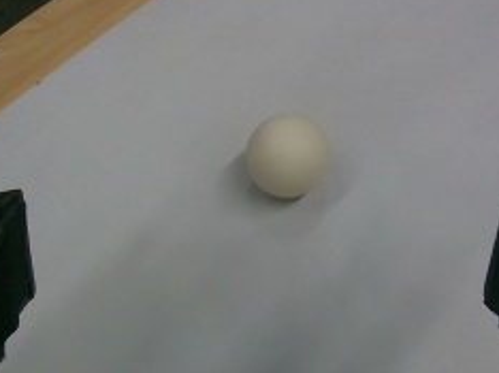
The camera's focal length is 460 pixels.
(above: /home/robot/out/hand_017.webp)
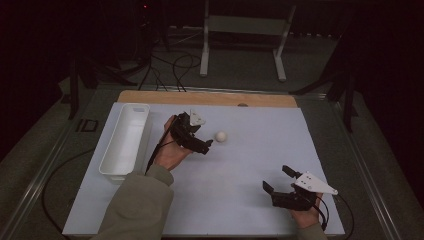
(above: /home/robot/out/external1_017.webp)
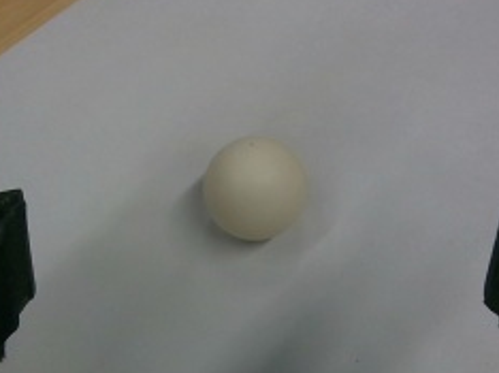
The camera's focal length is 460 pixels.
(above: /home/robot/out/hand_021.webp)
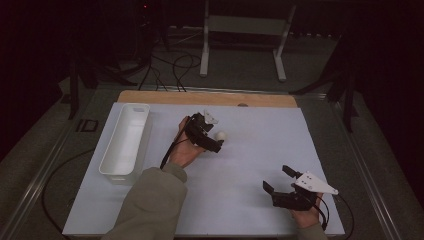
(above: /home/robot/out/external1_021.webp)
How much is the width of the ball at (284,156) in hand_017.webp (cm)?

4.1cm

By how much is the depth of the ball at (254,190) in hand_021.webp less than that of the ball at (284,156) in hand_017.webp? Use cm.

4.4cm

